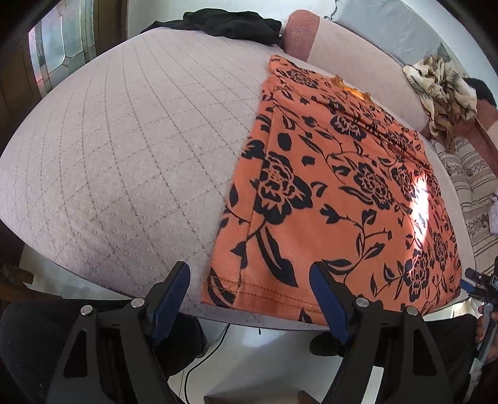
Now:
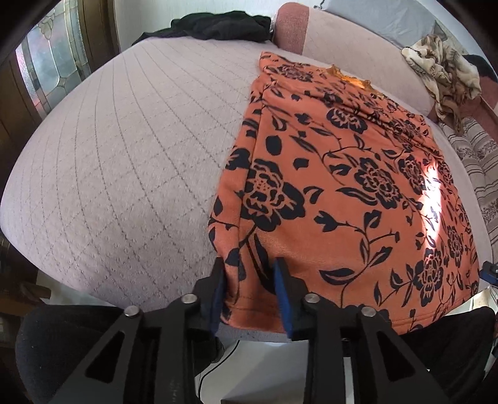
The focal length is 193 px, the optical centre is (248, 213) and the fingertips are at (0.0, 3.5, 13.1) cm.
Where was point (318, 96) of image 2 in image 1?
[323, 102]
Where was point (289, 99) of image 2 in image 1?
[298, 102]
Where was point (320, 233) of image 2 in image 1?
[324, 224]
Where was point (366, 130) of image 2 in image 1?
[364, 138]
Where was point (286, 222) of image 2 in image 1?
[296, 211]
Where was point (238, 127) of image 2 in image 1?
[251, 121]
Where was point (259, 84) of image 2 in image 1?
[270, 85]
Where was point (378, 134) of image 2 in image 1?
[374, 143]
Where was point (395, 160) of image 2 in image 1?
[389, 168]
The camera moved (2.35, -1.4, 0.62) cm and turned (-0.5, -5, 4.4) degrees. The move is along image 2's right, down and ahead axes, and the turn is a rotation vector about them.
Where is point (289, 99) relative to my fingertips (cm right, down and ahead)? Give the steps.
Match in image 1: (298, 102)
Lens distortion: large, but it mostly cancels out here
Corrected for the turn = (298, 102) rotated by (0.5, 5, -4.4) degrees = (308, 93)
Parallax in x = 308 - 289 = 19 px
Pixels from centre = 308 - 248 = 60 px
Depth = (focal length * move right - pixels from centre * move ahead) / parallax = (193 * 2.35 - 60 * 0.62) / 19 = (453.55 - 37.2) / 19 = 416.35 / 19 = 21.9 cm
Right of the camera ≈ 5.5 cm
Down from the camera ≈ -15.3 cm
From the fingertips = (right, down, depth) - fingertips = (5.5, -15.3, 21.9) - (0.0, 3.5, 13.1) = (5.5, -18.8, 8.8) cm
Between the fingers? no
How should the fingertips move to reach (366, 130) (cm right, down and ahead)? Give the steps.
Match in image 1: (364, 138)
Lens distortion: large, but it mostly cancels out here
Corrected for the turn = (364, 138) rotated by (0.5, 5, -4.4) degrees = (382, 122)
Parallax in x = 382 - 366 = 16 px
Pixels from centre = 382 - 248 = 134 px
Depth = (focal length * move right - pixels from centre * move ahead) / parallax = (193 * 2.35 - 134 * 0.62) / 16 = (453.55 - 83.08) / 16 = 370.47 / 16 = 23.2 cm
Right of the camera ≈ 17.9 cm
Down from the camera ≈ -12.8 cm
From the fingertips = (right, down, depth) - fingertips = (17.9, -12.8, 23.2) - (0.0, 3.5, 13.1) = (17.9, -16.3, 10.1) cm
Between the fingers? no
